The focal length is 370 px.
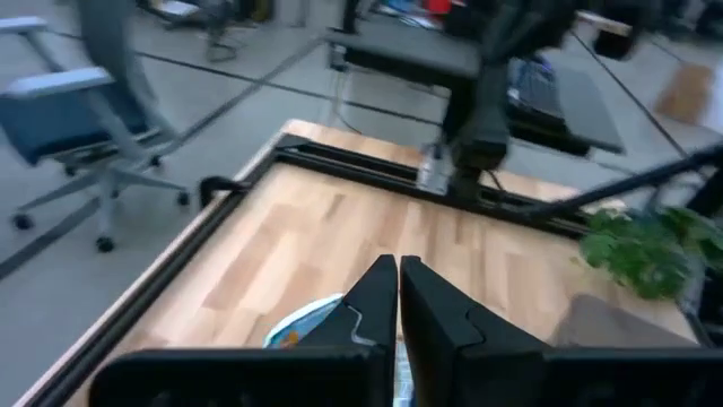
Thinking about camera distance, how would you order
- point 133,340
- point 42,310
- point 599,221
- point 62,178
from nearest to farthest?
point 133,340 < point 599,221 < point 42,310 < point 62,178

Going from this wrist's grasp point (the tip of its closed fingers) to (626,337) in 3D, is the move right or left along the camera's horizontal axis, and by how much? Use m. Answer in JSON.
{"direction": "right", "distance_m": 0.302}

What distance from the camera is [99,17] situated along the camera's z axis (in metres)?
1.32

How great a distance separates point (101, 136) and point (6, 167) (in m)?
0.96

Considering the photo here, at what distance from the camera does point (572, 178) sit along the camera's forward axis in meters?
2.44

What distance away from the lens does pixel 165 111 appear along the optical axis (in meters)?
2.40

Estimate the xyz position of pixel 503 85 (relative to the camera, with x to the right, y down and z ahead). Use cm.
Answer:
(22.8, -20.0, 60.0)

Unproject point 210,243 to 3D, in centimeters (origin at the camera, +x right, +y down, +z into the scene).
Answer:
(-22.6, 5.4, 53.5)

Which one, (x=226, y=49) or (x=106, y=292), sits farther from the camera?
(x=226, y=49)

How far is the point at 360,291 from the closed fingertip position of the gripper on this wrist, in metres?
0.03

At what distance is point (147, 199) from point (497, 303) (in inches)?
69.23

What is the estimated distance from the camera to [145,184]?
5.535 feet

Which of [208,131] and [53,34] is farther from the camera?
[53,34]

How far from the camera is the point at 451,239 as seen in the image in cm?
61.6

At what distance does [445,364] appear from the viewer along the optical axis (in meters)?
0.06

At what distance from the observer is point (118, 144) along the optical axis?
1354 mm

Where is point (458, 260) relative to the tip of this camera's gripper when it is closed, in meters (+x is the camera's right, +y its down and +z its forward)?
(0.138, 0.066, 0.472)

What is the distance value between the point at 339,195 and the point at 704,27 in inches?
238.74

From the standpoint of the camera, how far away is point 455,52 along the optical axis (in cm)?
96.6

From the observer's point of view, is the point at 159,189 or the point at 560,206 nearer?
the point at 560,206

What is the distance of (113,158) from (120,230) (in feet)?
1.09

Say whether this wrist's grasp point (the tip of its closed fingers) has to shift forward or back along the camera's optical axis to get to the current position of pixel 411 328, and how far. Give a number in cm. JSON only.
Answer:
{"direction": "back", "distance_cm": 2.2}

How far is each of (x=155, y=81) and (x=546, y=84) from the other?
269.8cm

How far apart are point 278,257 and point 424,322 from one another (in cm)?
48.1

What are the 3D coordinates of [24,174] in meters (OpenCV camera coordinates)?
(-1.674, -0.159, 1.781)

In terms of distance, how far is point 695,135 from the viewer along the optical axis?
10.771ft

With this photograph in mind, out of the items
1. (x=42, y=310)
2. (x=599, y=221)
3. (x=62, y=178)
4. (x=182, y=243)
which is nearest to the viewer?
(x=182, y=243)
